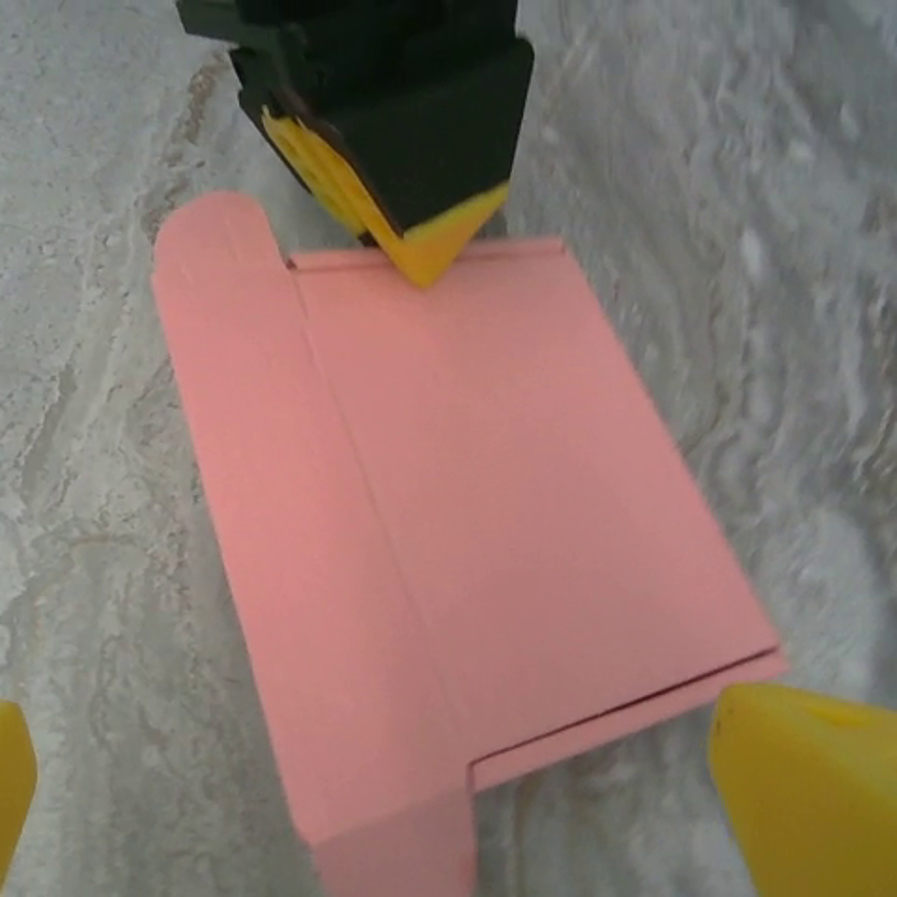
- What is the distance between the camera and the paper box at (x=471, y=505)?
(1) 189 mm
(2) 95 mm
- (1) 189 mm
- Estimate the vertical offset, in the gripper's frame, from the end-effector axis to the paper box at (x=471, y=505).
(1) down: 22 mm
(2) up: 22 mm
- (1) down: 22 mm
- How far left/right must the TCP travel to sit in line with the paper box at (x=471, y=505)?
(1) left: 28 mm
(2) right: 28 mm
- (2) right: 28 mm
